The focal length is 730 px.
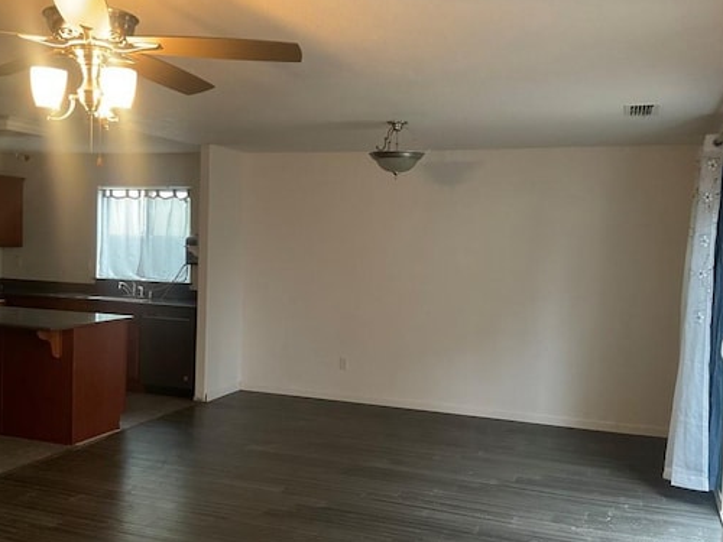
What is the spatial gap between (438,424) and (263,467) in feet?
6.37

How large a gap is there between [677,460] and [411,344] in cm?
273

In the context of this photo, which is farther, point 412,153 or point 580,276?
point 580,276

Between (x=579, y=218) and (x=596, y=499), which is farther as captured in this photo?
(x=579, y=218)

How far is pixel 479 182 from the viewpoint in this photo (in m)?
6.73

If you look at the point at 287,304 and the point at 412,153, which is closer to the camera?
the point at 412,153

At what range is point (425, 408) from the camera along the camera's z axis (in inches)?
272

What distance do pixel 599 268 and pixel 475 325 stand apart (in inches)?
47.4

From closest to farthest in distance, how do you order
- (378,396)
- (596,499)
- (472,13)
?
(472,13)
(596,499)
(378,396)

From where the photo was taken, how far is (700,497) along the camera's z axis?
4726mm

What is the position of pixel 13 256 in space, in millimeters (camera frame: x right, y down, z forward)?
(-4101, -171, 8478)

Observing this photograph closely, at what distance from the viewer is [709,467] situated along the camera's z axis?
477cm

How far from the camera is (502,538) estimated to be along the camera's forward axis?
3939mm

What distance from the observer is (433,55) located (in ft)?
11.2

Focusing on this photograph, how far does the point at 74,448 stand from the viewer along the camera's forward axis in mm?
5260

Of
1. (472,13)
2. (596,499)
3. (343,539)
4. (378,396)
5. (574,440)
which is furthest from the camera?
(378,396)

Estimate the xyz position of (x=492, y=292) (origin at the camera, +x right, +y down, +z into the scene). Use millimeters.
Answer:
(1195, 199, 6701)

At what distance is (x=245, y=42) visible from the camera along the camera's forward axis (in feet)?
7.82

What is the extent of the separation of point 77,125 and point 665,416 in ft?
18.2

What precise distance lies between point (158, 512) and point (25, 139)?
4.33m

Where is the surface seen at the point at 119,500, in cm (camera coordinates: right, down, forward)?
(-144, 136, 426)

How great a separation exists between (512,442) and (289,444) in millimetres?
1789

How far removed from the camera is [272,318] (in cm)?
745
